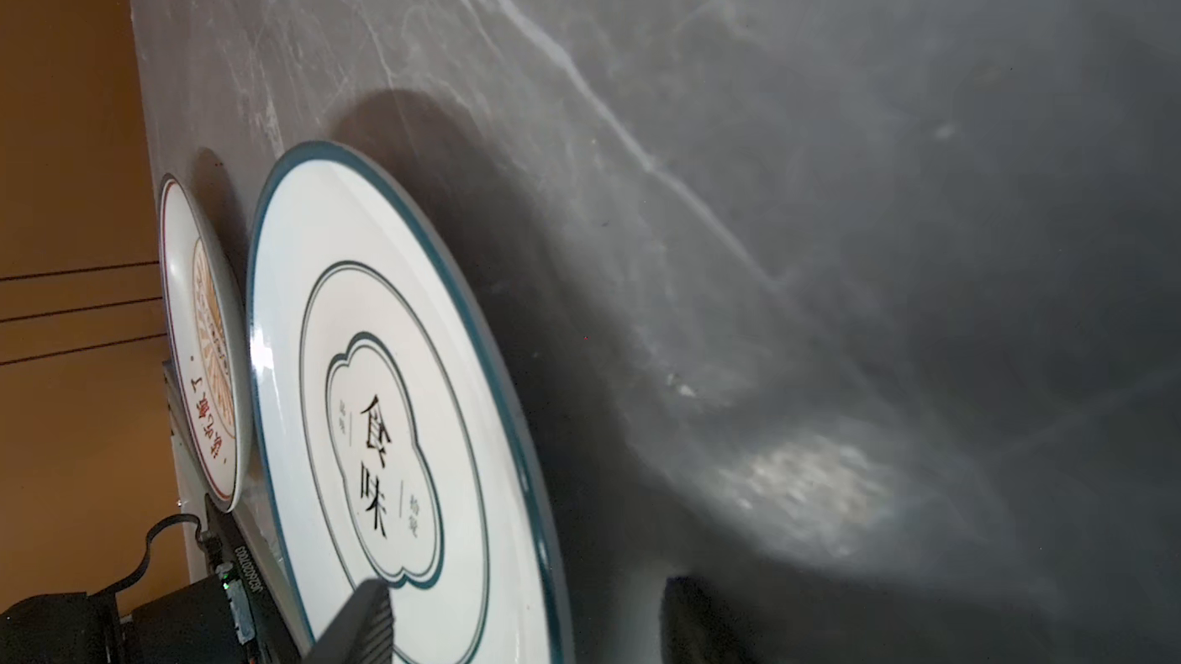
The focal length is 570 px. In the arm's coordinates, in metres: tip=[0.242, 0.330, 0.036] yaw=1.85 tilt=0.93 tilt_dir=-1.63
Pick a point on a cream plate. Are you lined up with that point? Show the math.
Cream plate: at (216, 439)
Spot straight below the gripper: (529, 602)
Error right in the image ≈ -0.313 m
Error up in the image ≈ -0.091 m, after correcting for the viewing angle (in raw pixels, the point is above the landing spot)
Image right, in the arm's axes = (cos(yaw), sin(yaw)) = (cos(1.85), sin(1.85)) = (-0.276, 0.961)
Image up, in the arm's axes = (-sin(yaw), cos(yaw)) = (-0.961, -0.276)
Move = error right × image right + error up × image up = -0.313 × (-0.276, 0.961) + (-0.091) × (-0.961, -0.276) = (0.174, -0.276) m
New position = tip + move = (0.242, 0.330) + (0.174, -0.276) = (0.416, 0.054) m
Distance to move = √(0.174² + (-0.276)²) = 0.326 m
Lined up (within 0.02 m)? 0.326 ≥ 0.02, so no
